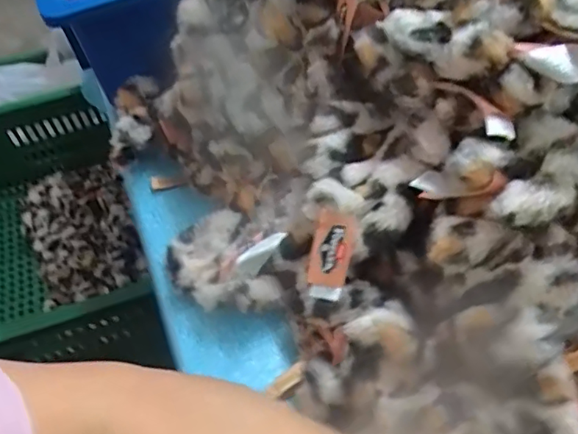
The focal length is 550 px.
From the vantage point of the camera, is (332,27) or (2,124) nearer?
(332,27)

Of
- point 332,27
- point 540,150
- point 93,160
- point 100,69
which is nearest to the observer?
point 540,150

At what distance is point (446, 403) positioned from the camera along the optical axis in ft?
0.887

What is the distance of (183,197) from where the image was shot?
0.420m

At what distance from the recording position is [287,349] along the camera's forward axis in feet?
1.150

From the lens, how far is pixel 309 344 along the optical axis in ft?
1.083

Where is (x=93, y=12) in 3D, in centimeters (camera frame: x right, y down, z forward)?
(-15.0, -15.6, 41.9)

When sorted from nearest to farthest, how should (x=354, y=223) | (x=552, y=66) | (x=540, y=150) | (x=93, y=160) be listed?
1. (x=552, y=66)
2. (x=540, y=150)
3. (x=354, y=223)
4. (x=93, y=160)

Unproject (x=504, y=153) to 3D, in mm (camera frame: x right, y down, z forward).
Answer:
(100, -29, 253)

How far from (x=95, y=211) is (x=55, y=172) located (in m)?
0.127

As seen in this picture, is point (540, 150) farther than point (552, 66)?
Yes

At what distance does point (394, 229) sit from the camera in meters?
0.297

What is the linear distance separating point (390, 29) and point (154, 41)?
0.901 ft

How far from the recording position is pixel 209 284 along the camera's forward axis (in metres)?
0.341

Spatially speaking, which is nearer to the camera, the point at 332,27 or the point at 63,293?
the point at 332,27

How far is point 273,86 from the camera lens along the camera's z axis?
358 millimetres

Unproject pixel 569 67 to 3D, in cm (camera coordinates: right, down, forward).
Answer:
(12.0, -6.4, 23.4)

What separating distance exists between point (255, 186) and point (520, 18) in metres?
0.194

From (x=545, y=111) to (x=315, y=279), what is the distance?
5.82 inches

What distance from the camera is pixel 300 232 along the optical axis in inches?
13.76

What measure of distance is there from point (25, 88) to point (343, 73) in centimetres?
98.6

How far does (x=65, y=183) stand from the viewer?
36.82 inches

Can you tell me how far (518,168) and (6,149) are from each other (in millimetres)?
878
